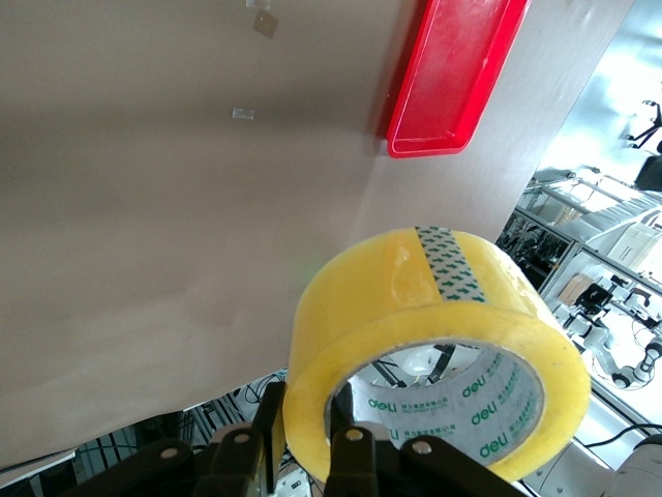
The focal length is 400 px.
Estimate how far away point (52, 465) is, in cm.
69.3
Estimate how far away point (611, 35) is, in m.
1.124
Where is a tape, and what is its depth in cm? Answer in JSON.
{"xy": [509, 399], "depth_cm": 16.6}
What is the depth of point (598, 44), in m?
1.098
